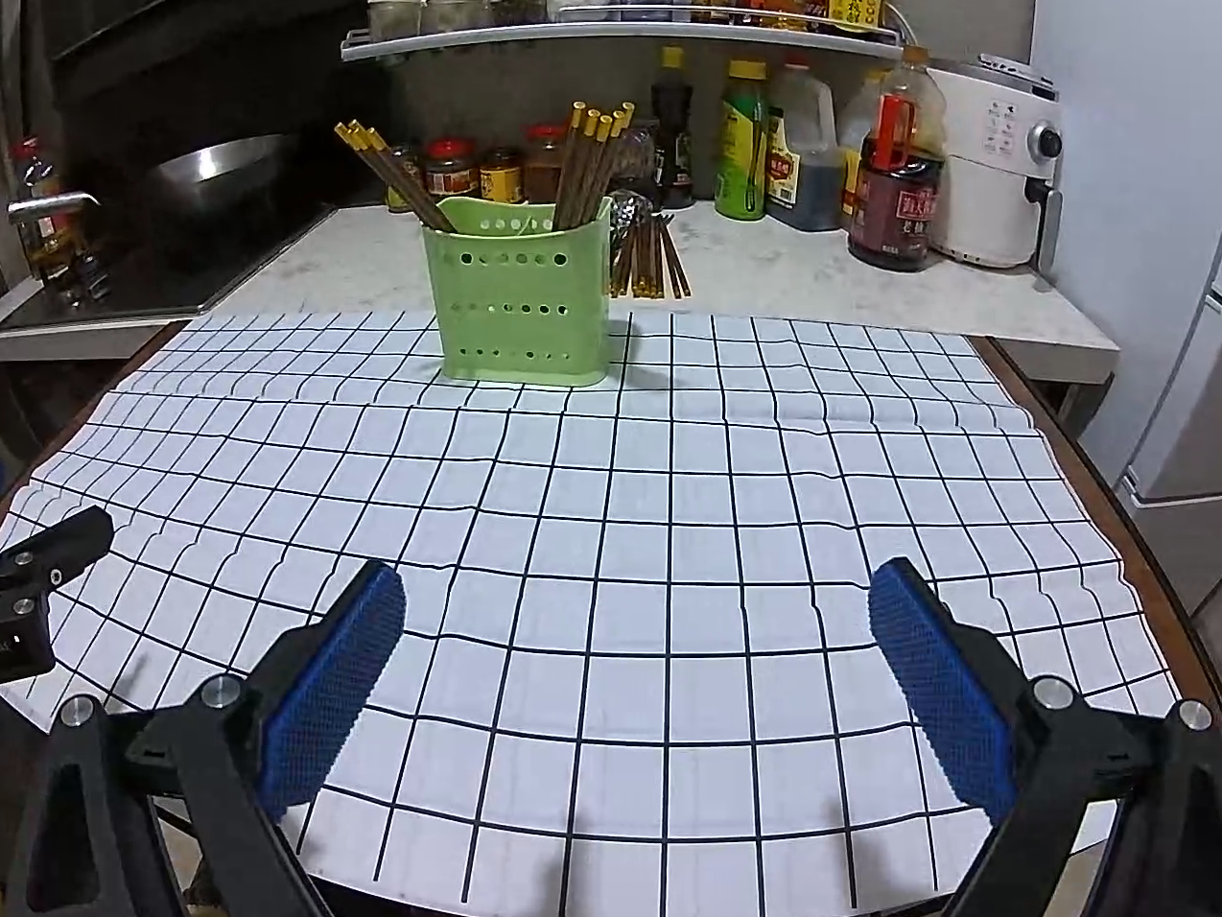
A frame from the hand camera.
Operator: Hey, how wide's the green perforated utensil holder?
Robot: 13.8 centimeters
Operator: Could you estimate how far the green perforated utensil holder is from the camera?
Robot: 43.4 centimeters
